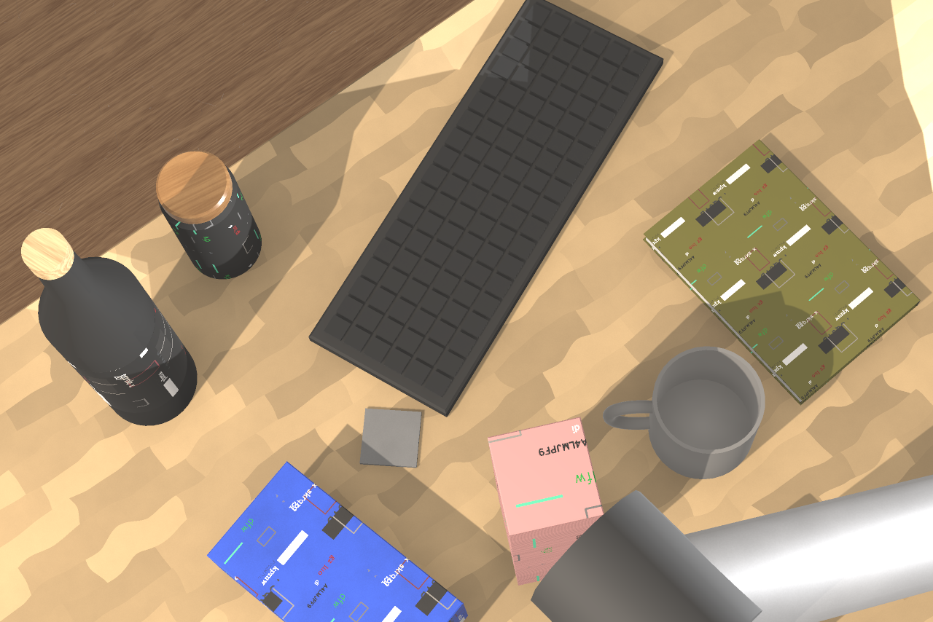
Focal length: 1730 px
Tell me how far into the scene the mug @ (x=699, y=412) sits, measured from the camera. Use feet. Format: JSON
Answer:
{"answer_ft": 4.5}
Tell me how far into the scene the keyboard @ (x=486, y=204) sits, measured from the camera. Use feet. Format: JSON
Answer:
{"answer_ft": 4.6}
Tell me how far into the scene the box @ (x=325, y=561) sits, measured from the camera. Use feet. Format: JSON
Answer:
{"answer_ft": 4.2}
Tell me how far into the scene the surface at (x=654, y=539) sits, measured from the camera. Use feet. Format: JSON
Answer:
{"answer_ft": 2.4}
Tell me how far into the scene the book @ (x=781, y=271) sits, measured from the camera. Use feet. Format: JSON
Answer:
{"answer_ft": 4.6}
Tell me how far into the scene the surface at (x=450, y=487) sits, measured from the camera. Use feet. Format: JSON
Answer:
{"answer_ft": 4.5}
